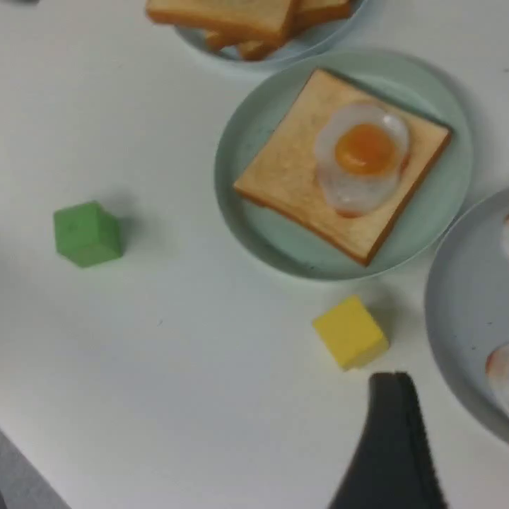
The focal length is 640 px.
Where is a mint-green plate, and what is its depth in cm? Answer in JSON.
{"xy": [383, 71], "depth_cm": 49.0}
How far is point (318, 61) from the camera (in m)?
0.498
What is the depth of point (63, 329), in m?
0.486
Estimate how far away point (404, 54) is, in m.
0.504
